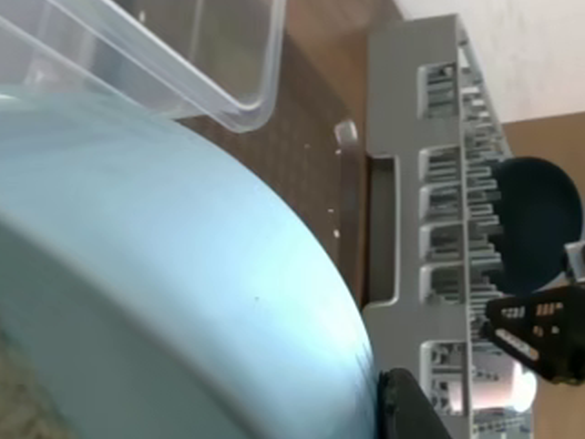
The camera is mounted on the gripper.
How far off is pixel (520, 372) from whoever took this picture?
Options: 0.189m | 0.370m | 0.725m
0.725m
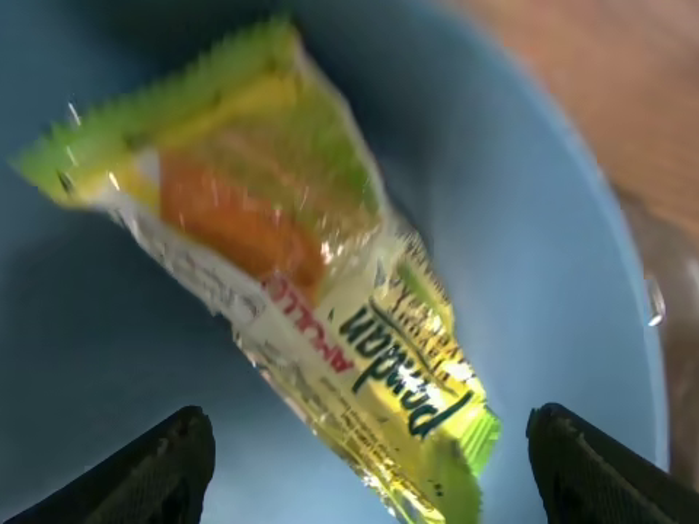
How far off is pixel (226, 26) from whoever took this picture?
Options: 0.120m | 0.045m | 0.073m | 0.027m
0.120m
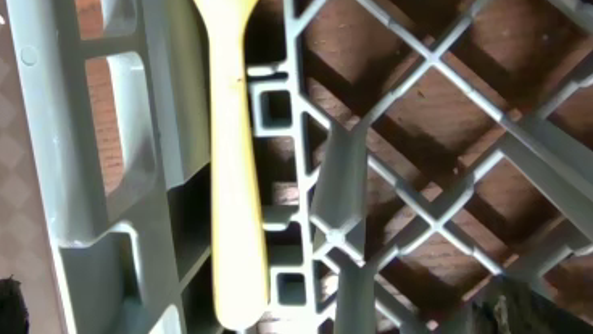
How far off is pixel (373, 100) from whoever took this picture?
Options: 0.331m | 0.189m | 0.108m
0.189m
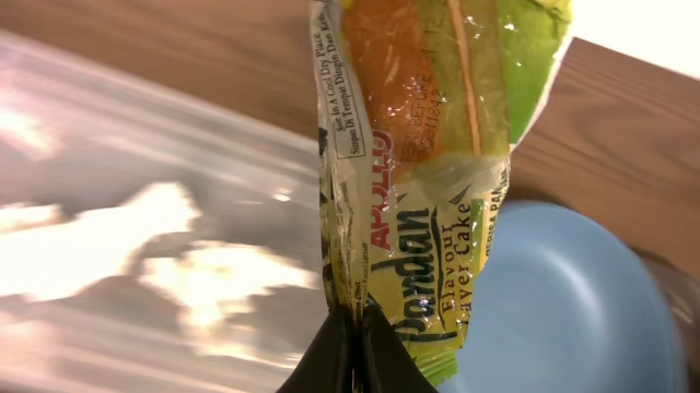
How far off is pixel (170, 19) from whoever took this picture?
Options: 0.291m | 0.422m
0.291m
